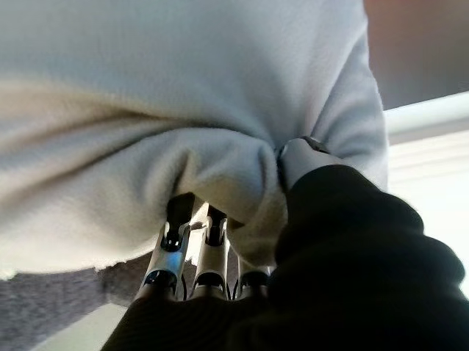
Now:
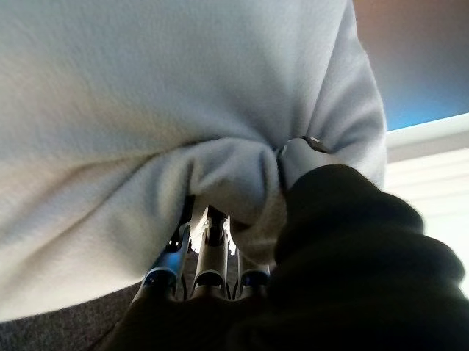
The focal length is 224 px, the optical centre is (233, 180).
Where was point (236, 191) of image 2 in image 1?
moved
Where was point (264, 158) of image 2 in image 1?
moved
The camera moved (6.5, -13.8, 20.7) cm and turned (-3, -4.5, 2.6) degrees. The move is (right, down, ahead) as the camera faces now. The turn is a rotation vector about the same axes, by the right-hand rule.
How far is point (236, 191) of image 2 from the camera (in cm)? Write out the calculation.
Match in image 1: it moved, so can't triangulate
Depth by eye ≈ 8.1 cm
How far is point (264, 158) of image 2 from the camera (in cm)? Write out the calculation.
Match in image 1: it moved, so can't triangulate
Depth by eye ≈ 8.3 cm
